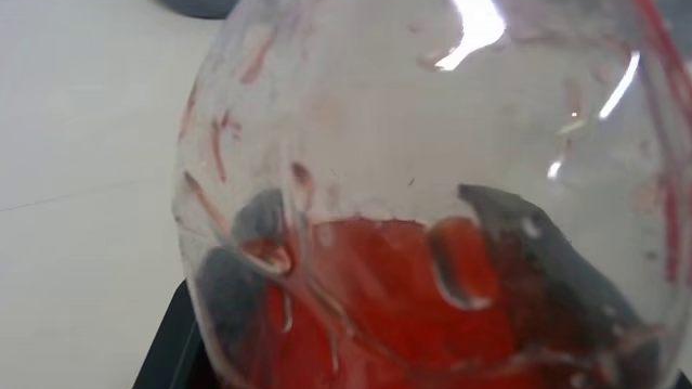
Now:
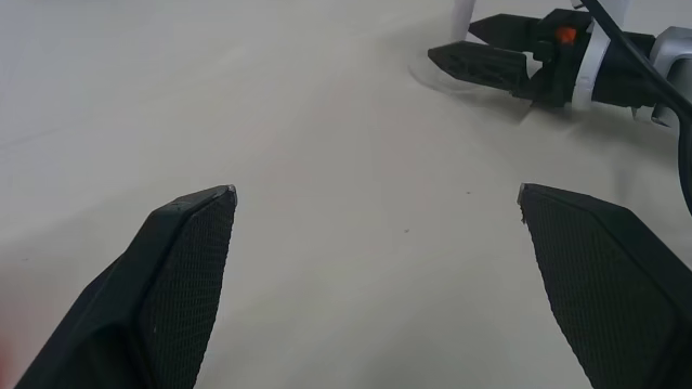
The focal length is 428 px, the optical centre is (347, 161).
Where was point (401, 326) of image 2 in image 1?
out of view
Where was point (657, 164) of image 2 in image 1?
out of view
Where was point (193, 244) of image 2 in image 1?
on the gripper
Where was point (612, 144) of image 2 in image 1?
out of view
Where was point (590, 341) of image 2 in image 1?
on the gripper
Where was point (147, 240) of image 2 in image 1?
on the gripper
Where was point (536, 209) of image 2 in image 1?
on the gripper
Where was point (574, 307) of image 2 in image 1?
on the gripper
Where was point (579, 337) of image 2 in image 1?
on the gripper
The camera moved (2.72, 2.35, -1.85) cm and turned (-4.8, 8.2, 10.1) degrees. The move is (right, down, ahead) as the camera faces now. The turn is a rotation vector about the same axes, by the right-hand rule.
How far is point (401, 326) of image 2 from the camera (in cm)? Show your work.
Same point in image 1: out of view, so can't triangulate
Depth by eye ~ 17.7 cm
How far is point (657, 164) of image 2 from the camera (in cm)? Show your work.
Same point in image 1: out of view, so can't triangulate
Depth by eye ~ 28.1 cm
